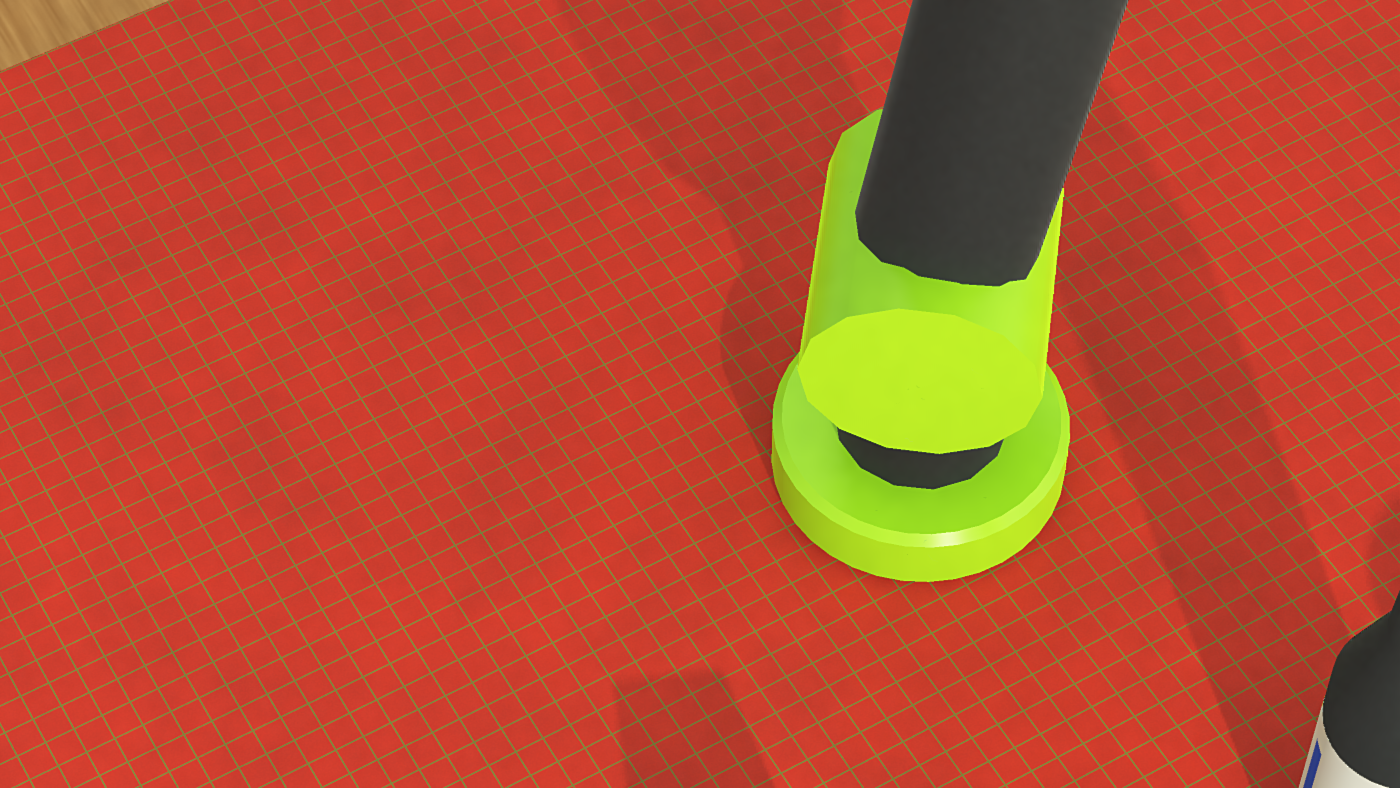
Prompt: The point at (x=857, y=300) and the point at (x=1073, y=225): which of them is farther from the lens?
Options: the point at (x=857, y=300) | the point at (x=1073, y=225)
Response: the point at (x=1073, y=225)

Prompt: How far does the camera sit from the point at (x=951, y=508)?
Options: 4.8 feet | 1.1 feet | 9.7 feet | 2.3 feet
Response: 4.8 feet

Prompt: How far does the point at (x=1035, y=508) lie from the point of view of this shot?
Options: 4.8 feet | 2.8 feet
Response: 4.8 feet

